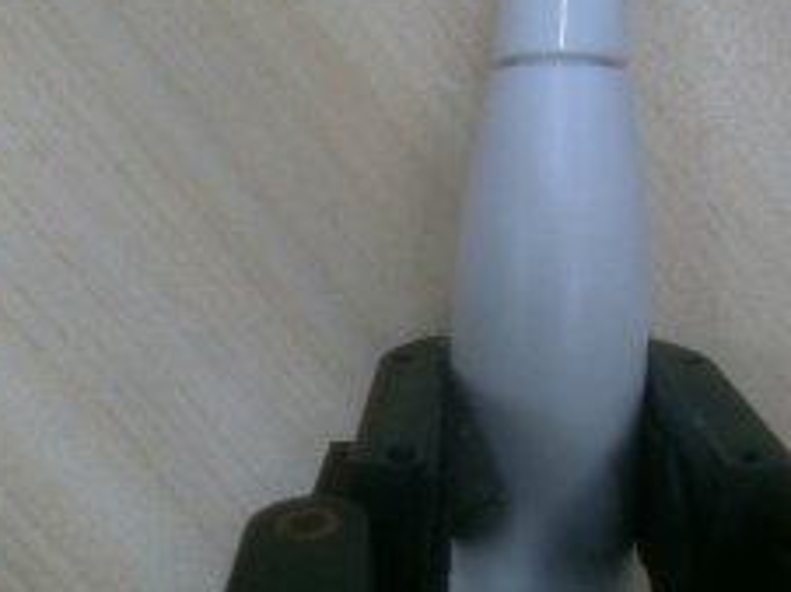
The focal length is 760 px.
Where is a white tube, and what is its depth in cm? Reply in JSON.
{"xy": [554, 243], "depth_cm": 8.2}
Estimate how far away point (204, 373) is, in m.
0.12
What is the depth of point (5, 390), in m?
0.12
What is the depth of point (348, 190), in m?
0.11
